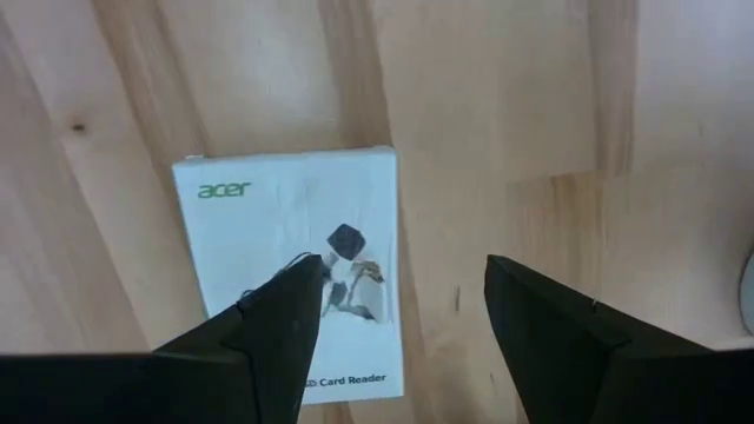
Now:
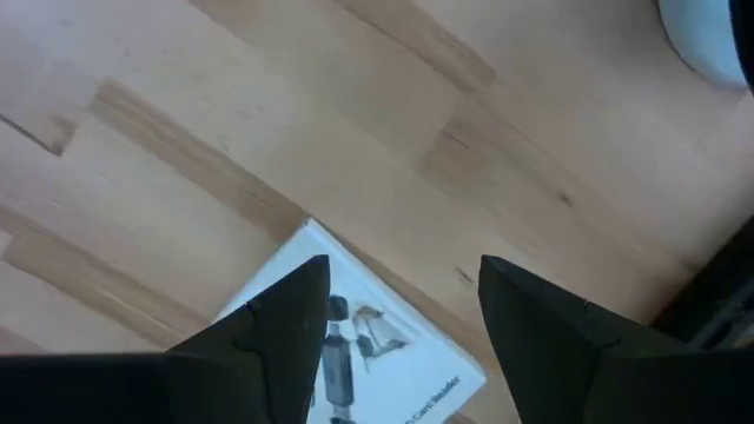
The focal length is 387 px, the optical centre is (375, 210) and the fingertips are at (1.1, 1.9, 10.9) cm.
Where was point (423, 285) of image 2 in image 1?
[419, 282]
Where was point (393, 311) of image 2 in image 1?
[391, 287]
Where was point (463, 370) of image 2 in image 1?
[394, 374]
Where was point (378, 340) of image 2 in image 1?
[352, 298]
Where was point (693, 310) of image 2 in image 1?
out of view
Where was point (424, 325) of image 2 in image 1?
[397, 315]
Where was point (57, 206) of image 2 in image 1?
out of view
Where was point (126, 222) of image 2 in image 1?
out of view
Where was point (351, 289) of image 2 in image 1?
[376, 239]
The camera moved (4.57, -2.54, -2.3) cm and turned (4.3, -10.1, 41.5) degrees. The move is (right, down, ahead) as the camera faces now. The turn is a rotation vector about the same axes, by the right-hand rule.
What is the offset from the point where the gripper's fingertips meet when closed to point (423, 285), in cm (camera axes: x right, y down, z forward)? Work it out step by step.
In image 1: (419, 282)
Lens distortion: small
With the camera's turn undone = (419, 282) rotated by (-4.3, 10.1, -41.5) degrees = (535, 239)
Shift in x = 535 - 423 = 112 px
Pixels from centre = 535 - 375 = 160 px
Depth = (focal length * move right - pixels from centre * move ahead) / shift = (387 * 4.57 - 160 * (-2.3)) / 112 = (1768.59 - (-368)) / 112 = 2136.59 / 112 = 19.1 cm
Right of the camera = (x - centre x) * depth / focal length = (423 - 375) * 19.1 / 387 = 2.4 cm
Down from the camera = (y - centre y) * depth / focal length = (285 - 210) * 19.1 / 387 = 3.7 cm
Offset = (right, down, depth) - fingertips = (2.4, 3.7, 19.1) - (1.1, 1.9, 10.9) = (1.3, 1.8, 8.2) cm
Would closing now pinch that exact spot? no
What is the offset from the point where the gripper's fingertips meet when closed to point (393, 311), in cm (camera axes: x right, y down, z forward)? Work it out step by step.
In image 1: (391, 287)
Lens distortion: small
With the camera's turn undone = (391, 287) rotated by (-4.3, 10.1, -41.5) degrees = (516, 262)
Shift in x = 516 - 393 = 123 px
Pixels from centre = 516 - 375 = 141 px
Depth = (focal length * move right - pixels from centre * move ahead) / shift = (387 * 4.57 - 141 * (-2.3)) / 123 = (1768.59 - (-324.3)) / 123 = 2092.89 / 123 = 17.0 cm
Right of the camera = (x - centre x) * depth / focal length = (393 - 375) * 17.0 / 387 = 0.8 cm
Down from the camera = (y - centre y) * depth / focal length = (311 - 210) * 17.0 / 387 = 4.4 cm
Offset = (right, down, depth) - fingertips = (0.8, 4.4, 17.0) - (1.1, 1.9, 10.9) = (-0.3, 2.5, 6.1) cm
Would closing now pinch that exact spot? no
